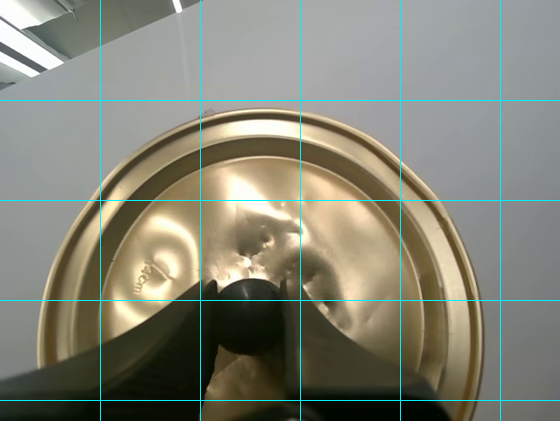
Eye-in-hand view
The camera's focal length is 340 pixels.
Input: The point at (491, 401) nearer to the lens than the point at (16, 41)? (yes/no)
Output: yes
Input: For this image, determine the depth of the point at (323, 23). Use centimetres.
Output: 40.9
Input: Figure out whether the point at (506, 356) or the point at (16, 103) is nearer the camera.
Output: point at (506, 356)
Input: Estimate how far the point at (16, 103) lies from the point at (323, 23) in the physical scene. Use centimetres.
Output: 39.1
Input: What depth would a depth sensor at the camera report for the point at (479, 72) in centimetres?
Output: 38.5
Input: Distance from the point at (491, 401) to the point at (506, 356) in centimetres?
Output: 5.1
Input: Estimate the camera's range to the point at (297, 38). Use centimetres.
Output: 40.9
